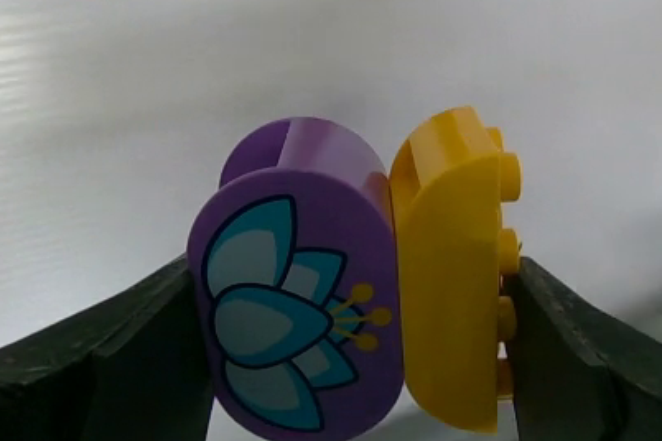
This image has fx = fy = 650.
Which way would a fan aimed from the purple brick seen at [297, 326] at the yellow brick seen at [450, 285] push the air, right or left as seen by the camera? right
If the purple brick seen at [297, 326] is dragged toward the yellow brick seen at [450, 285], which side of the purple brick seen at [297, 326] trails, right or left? left
